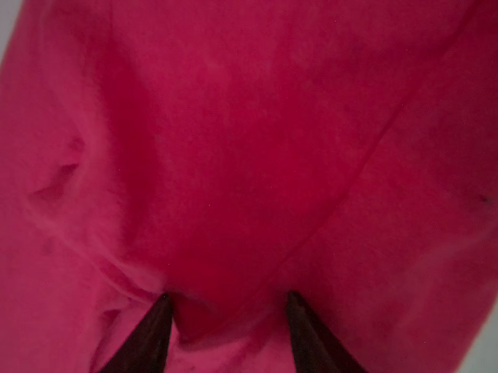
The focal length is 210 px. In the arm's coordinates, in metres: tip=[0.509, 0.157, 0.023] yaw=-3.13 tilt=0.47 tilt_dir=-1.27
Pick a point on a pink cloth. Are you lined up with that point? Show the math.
Pink cloth: pixel (231, 129)
Where the gripper would land: (228, 303)
Offset right in the picture: about 0.002 m
Offset up in the picture: about 0.072 m
Picture right, in the arm's axes = (cos(yaw), sin(yaw)) = (cos(-3.13), sin(-3.13)) = (-1.000, -0.012)
Picture up, in the arm's axes = (-sin(yaw), cos(yaw)) = (0.012, -1.000)
Move = offset right * picture right + offset up * picture up = 0.002 * (-1.000, -0.012) + 0.072 * (0.012, -1.000) = (-0.001, -0.072) m
New position = tip + move = (0.509, 0.157) + (-0.001, -0.072) = (0.508, 0.085) m
Length of the move = sqrt((-0.001)^2 + (-0.072)^2) = 0.072 m
Lined up (within 0.02 m)? 0.072 >= 0.02, so no
